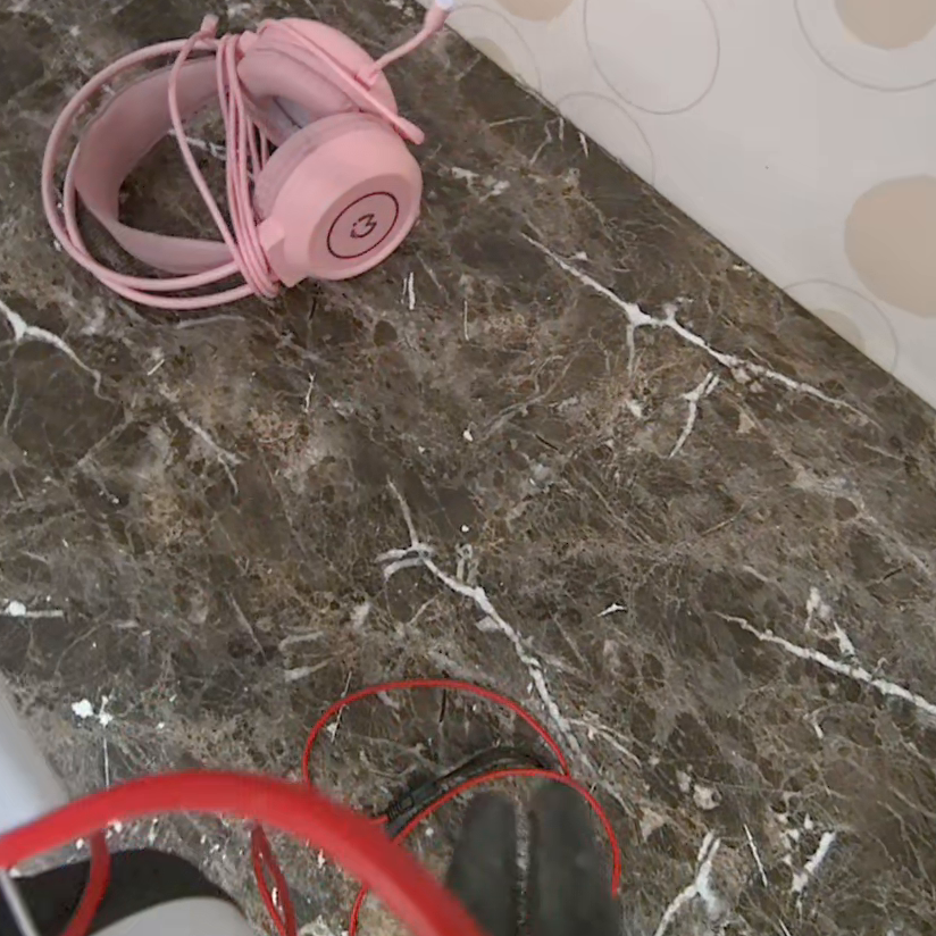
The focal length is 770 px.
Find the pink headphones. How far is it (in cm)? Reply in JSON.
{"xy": [317, 161], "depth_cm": 43.3}
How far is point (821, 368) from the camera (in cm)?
55.8
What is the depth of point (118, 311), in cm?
48.3
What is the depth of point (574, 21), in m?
0.54
